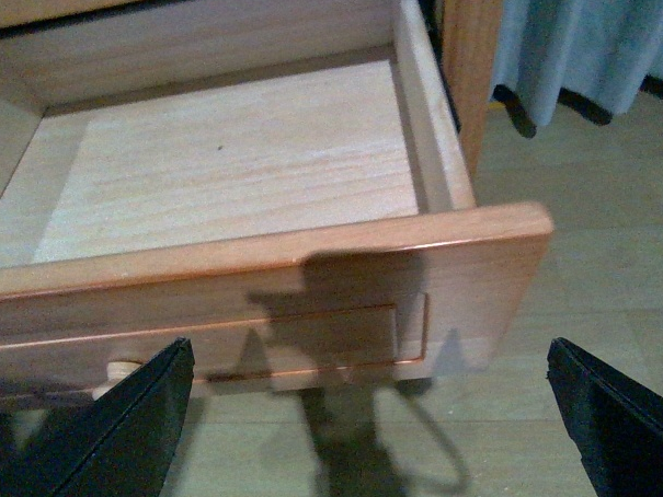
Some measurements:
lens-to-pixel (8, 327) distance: 17.9 cm
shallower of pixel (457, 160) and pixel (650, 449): pixel (650, 449)
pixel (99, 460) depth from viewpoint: 6.6 cm
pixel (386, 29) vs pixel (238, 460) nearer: pixel (386, 29)
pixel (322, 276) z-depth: 15.4 cm
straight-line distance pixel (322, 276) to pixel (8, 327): 13.5 cm
